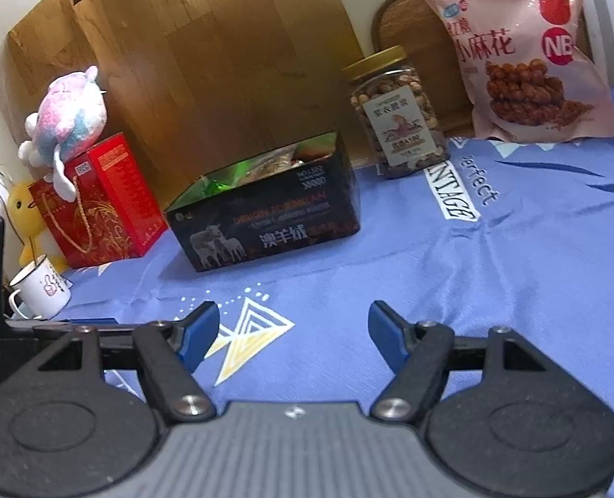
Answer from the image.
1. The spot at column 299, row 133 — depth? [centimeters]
50.6 centimeters
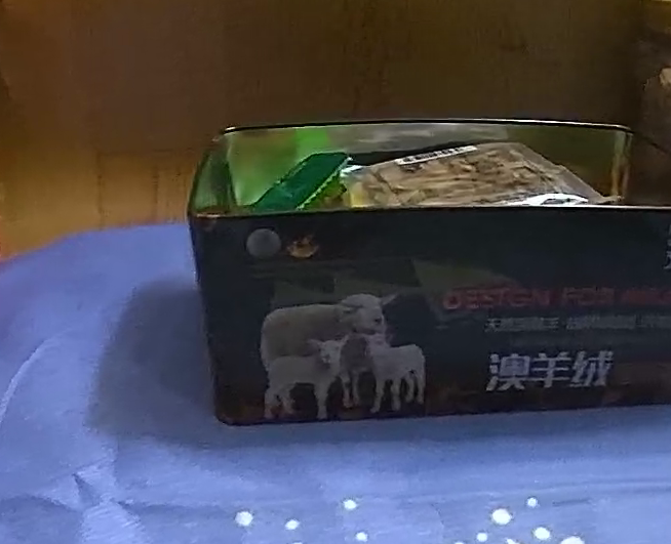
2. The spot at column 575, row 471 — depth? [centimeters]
25.0 centimeters
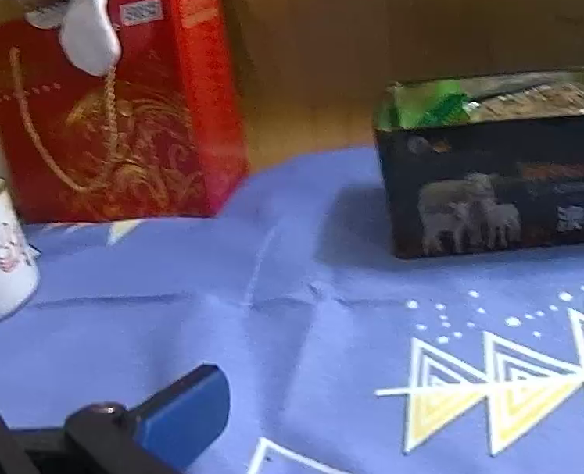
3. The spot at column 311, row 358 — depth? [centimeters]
28.9 centimeters
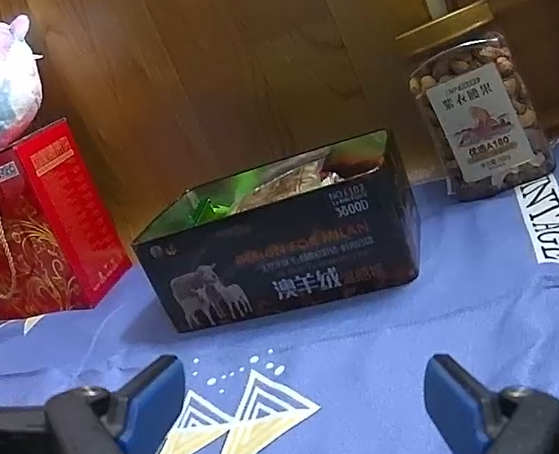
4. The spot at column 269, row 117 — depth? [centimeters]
57.4 centimeters
